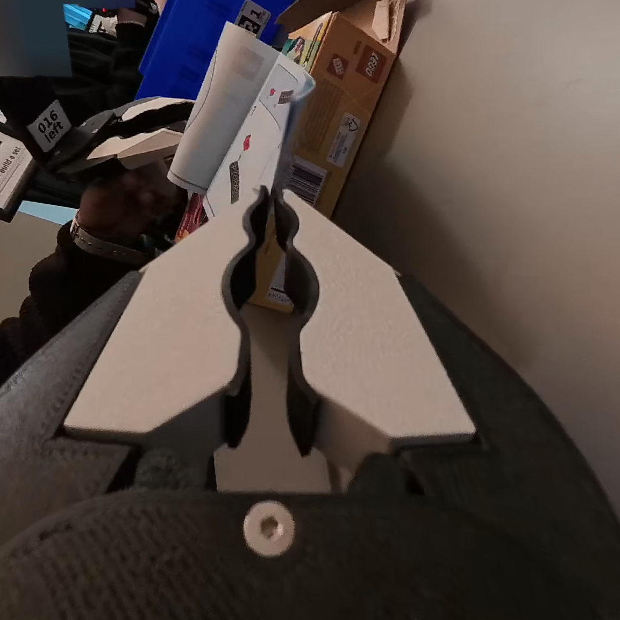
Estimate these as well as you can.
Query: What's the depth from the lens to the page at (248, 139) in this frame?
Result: about 6.6 in
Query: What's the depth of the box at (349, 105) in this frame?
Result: about 8.5 in
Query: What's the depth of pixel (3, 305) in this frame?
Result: about 141.5 in
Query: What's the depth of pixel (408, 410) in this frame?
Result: about 2.9 in
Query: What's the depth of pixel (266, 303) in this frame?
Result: about 9.1 in
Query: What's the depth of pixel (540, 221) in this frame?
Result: about 5.5 in
